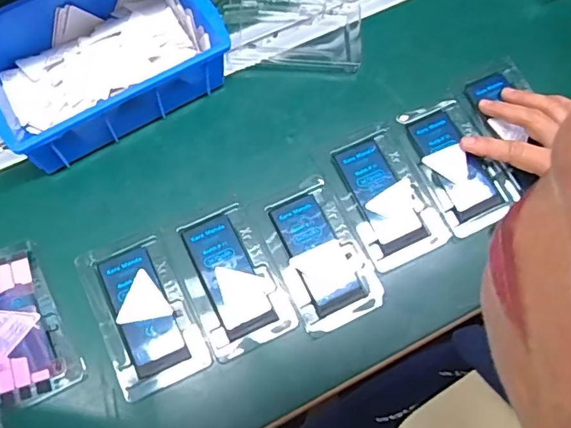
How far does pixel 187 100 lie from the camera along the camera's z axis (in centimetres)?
46.7

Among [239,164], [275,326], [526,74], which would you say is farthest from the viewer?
[526,74]

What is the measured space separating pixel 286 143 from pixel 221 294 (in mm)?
151

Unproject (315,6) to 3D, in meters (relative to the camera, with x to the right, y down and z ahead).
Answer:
(0.029, -0.205, 0.506)

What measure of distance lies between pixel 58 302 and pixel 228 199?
0.17 metres

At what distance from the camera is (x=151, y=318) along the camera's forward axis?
413 millimetres

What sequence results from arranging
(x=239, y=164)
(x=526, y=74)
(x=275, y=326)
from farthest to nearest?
(x=526, y=74), (x=239, y=164), (x=275, y=326)

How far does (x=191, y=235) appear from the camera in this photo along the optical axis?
17.18 inches

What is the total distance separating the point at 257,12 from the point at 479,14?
22.7 cm

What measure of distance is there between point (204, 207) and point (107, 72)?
147mm

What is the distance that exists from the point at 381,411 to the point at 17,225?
32.8 cm

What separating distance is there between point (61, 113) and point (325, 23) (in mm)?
266

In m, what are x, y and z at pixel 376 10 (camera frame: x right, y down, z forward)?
(0.092, -0.206, 0.524)

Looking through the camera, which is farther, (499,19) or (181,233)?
(499,19)

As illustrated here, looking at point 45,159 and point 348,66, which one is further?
point 348,66

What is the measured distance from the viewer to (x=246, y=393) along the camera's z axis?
0.41 metres

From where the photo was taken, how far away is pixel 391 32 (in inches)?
20.24

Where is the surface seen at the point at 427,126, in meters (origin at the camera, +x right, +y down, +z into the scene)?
(0.132, -0.082, 0.485)

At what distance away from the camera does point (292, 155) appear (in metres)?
0.47

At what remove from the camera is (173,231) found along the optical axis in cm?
43.5

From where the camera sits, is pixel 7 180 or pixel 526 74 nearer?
pixel 7 180

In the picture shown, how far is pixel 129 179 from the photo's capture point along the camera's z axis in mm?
445

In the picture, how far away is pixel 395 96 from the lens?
19.75 inches
